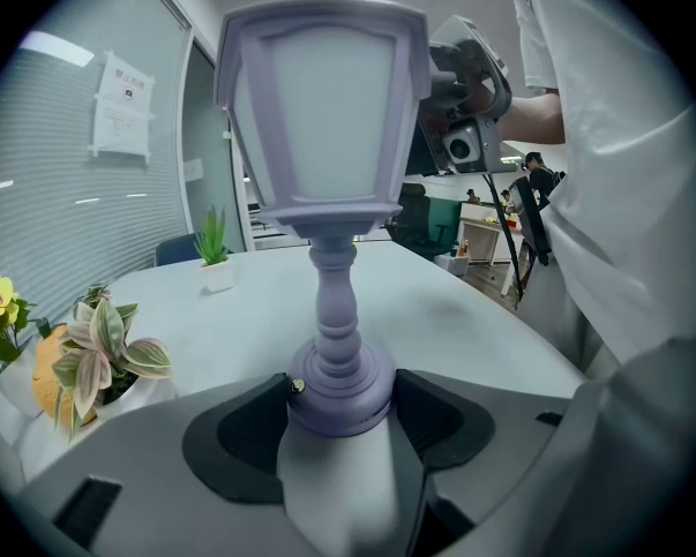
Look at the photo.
How much is the distance from the surface at (321, 391) to the surface at (429, 236)? A rough figure will do.
About 2.39 metres apart.
Which of the surface at (294, 180) and the surface at (200, 187) is at the greater distance from the camera?
I think the surface at (200, 187).
I want to know how far the surface at (281, 320) is from the surface at (294, 180). A rough figure will do.
My estimate is 0.17 metres.
